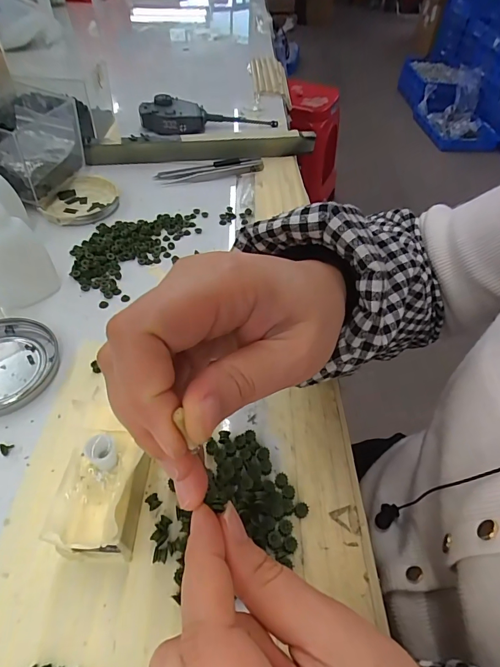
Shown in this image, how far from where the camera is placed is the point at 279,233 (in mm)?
204

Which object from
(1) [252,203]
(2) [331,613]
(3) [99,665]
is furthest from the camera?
(1) [252,203]

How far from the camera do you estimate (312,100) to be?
5.071 ft

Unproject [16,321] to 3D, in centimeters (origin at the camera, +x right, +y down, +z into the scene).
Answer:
(-17.5, -0.9, 29.0)

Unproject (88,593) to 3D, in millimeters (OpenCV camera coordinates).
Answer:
(-80, 129, 191)

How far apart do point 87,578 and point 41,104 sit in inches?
16.99

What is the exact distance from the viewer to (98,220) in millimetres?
390

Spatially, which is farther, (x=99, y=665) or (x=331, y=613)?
(x=99, y=665)

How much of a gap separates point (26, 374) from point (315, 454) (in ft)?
0.671

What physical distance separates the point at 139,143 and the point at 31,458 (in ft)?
1.217

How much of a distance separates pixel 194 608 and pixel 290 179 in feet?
1.422

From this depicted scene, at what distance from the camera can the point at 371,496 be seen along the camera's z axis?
333 mm

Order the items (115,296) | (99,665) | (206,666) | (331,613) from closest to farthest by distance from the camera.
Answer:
(206,666) → (331,613) → (99,665) → (115,296)

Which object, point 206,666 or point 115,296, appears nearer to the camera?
point 206,666

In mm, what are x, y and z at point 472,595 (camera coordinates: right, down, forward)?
(112, 132, 195)

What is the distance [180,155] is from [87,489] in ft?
1.330

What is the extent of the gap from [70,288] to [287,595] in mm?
283

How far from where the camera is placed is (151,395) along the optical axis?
0.115 meters

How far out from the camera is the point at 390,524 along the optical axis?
299mm

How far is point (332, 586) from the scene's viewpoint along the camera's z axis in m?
0.199

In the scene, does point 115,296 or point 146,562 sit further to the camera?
point 115,296

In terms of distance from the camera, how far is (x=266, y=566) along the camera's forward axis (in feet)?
0.454

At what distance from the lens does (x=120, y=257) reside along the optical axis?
350 millimetres
